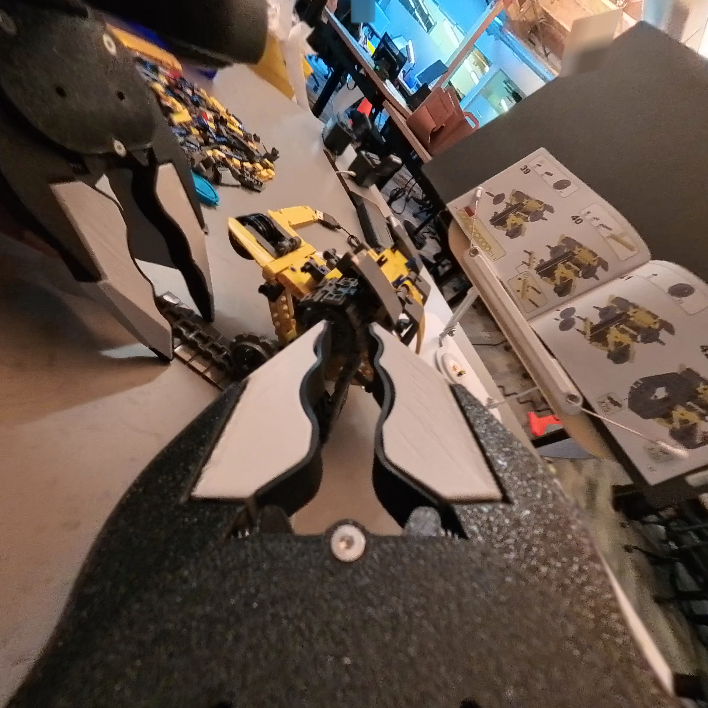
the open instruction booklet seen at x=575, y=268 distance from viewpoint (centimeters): 31.5
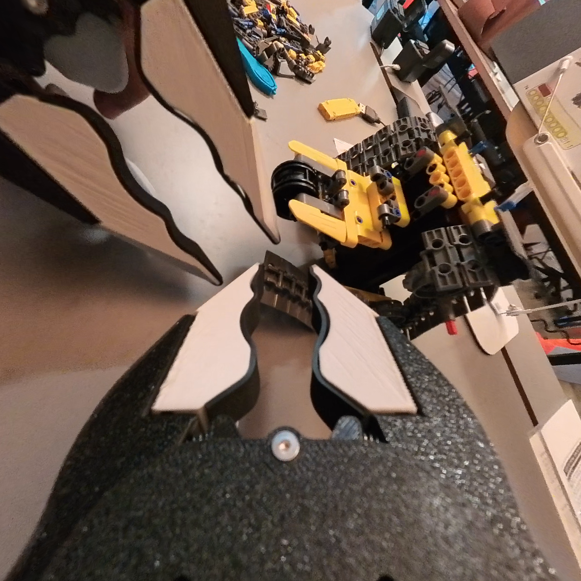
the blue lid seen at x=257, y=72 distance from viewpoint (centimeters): 26.6
